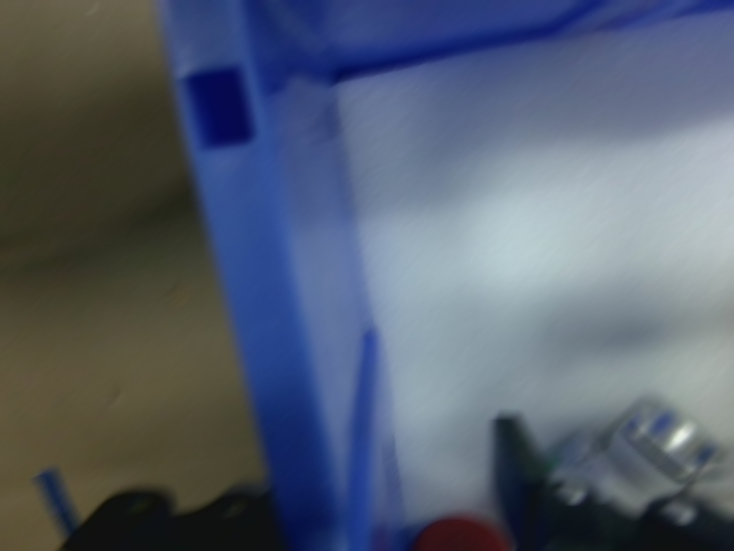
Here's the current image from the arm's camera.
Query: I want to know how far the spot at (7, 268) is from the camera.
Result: Roughly 222 mm.
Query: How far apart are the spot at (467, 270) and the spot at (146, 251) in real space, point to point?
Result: Roughly 131 mm.
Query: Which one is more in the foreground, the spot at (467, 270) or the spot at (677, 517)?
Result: The spot at (677, 517).
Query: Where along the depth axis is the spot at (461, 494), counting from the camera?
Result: Roughly 230 mm.
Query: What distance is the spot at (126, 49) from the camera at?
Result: Roughly 203 mm.
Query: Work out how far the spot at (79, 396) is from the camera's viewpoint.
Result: Roughly 235 mm.
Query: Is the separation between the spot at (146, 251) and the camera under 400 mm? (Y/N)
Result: Y.
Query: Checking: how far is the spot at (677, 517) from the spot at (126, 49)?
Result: Roughly 226 mm.
